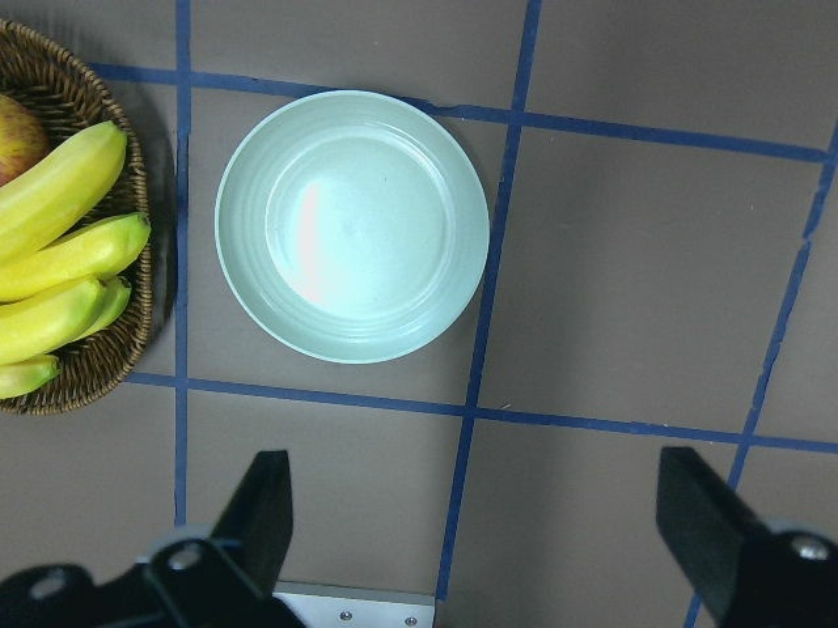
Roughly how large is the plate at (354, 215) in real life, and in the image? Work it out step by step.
Actual size ≈ 19.6 cm
Edges: (351, 90), (351, 363)
Size in the image = 363 - 90 = 273 px
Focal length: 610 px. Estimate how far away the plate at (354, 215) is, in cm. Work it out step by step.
Depth = focal length * actual size / size in the image = 610 * 19.6 / 273 = 43.8 cm
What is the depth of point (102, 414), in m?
0.509
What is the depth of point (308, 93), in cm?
43.4
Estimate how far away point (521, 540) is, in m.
0.551
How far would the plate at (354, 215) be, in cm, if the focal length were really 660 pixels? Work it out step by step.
Depth = focal length * actual size / size in the image = 660 * 19.6 / 273 = 47.4 cm
